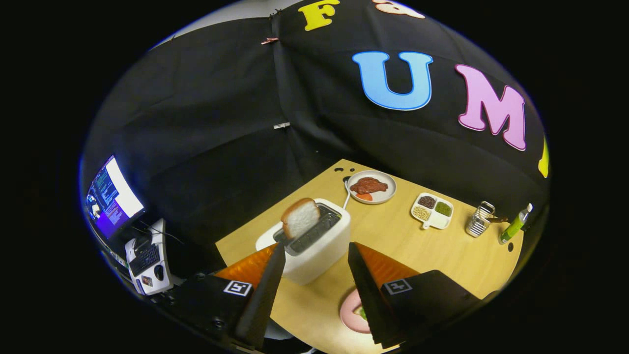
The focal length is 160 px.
Q1. how far the toaster at pixel (314, 245) from the surface at (197, 132)
A1. 734 millimetres

Q2. how far the surface at (315, 164) from the surface at (331, 282)
A2. 861 millimetres

Q3. how far the surface at (326, 298) from the surface at (317, 211)
A3. 266 millimetres

Q4. how far the surface at (362, 150) from the surface at (414, 172)
A4. 292 millimetres

